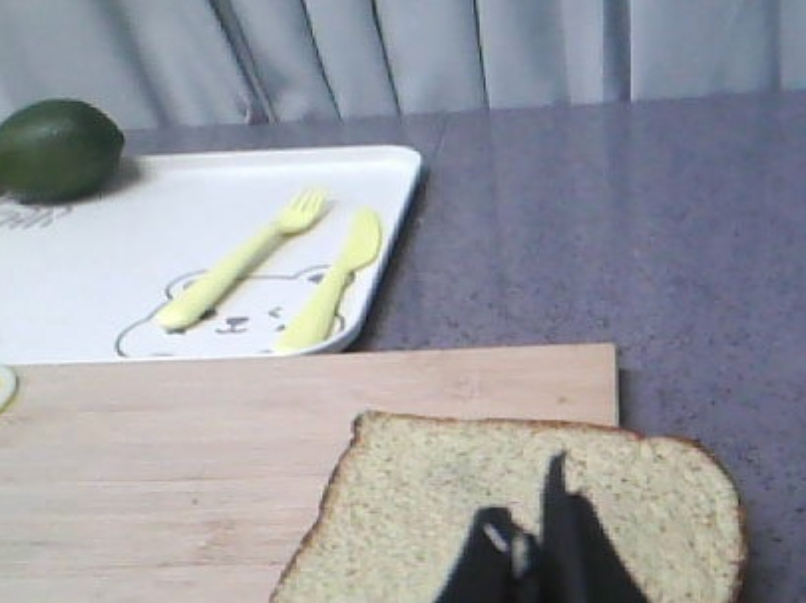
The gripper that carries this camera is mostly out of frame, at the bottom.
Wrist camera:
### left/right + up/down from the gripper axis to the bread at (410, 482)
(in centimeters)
left: 4.1 cm, down: 10.5 cm

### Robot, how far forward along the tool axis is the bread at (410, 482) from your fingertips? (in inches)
about 7.9 in

